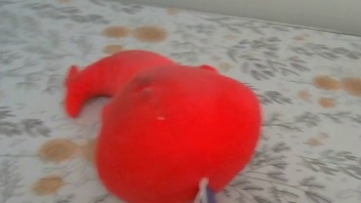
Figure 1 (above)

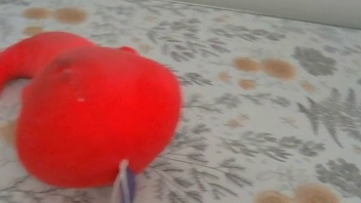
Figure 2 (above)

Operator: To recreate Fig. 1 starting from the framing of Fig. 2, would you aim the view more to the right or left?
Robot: left
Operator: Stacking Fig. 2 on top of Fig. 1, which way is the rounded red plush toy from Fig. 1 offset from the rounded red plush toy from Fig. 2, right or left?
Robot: right
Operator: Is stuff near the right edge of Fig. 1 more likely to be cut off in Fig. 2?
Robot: no
